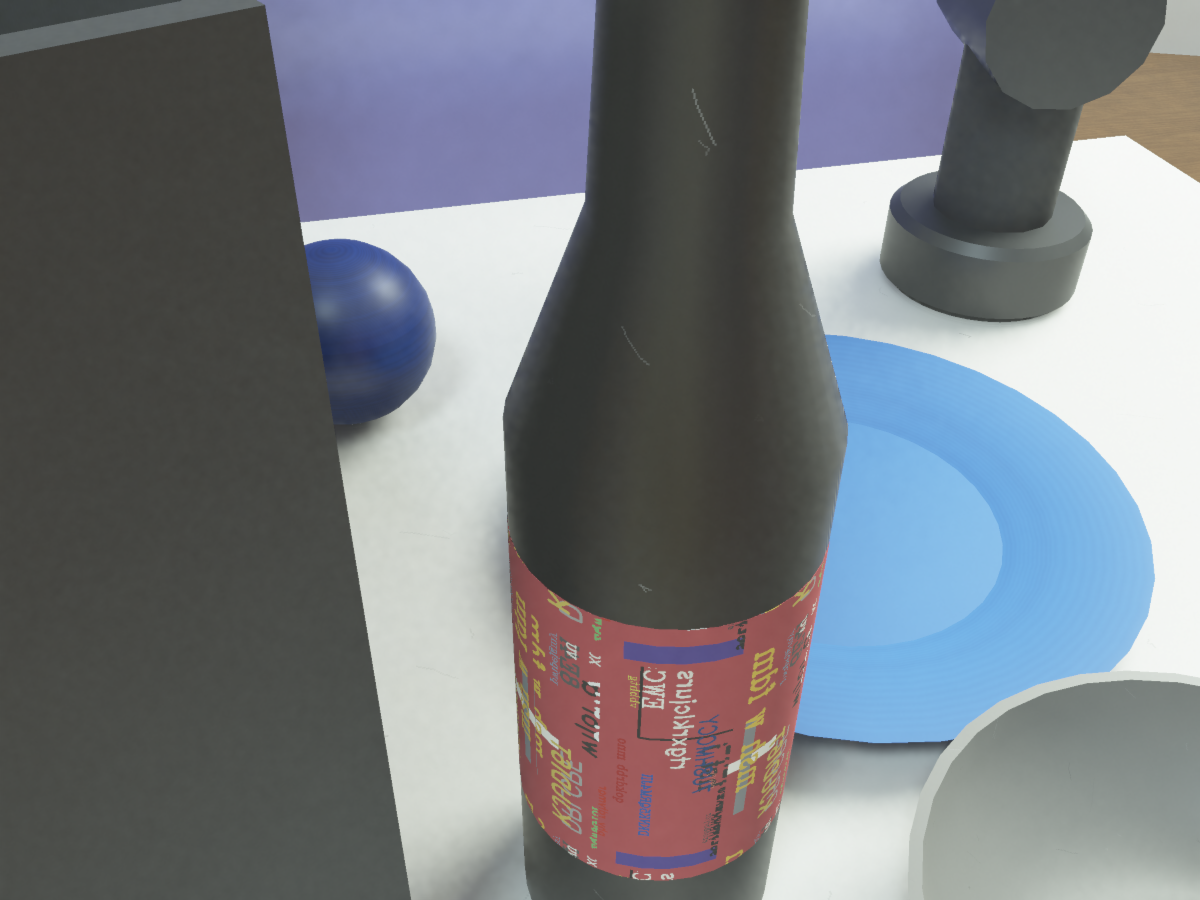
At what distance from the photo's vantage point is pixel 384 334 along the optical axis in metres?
0.387

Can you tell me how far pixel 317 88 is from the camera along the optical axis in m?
0.630

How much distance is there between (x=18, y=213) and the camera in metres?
0.109

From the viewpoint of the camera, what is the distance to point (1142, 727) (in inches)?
11.46

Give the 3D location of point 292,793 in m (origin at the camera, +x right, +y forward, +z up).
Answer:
(-0.048, 0.178, -0.053)

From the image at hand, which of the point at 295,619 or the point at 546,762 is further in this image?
the point at 546,762

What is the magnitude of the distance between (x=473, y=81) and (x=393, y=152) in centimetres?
6.2

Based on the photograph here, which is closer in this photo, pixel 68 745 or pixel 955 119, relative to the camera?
pixel 68 745

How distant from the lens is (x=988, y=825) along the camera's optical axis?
276 millimetres

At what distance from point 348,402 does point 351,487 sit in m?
0.030

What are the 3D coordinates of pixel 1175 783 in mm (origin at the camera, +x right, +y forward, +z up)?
(146, 289, -84)

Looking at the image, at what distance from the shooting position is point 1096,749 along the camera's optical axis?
11.44 inches

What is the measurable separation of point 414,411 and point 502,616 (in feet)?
0.371

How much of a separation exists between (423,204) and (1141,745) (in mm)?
517

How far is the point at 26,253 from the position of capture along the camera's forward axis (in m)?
0.111

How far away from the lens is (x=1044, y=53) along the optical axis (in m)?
0.421

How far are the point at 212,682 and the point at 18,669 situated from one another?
0.027 meters

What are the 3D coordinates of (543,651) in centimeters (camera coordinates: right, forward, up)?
(-1.0, 20.9, -3.7)

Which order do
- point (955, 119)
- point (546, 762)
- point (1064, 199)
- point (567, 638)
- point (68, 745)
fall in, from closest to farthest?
point (68, 745)
point (567, 638)
point (546, 762)
point (955, 119)
point (1064, 199)

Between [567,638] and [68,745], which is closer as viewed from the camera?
[68,745]

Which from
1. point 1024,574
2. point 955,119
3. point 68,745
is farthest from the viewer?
point 955,119

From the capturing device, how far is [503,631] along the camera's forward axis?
0.344 m

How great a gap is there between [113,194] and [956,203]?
42.5cm
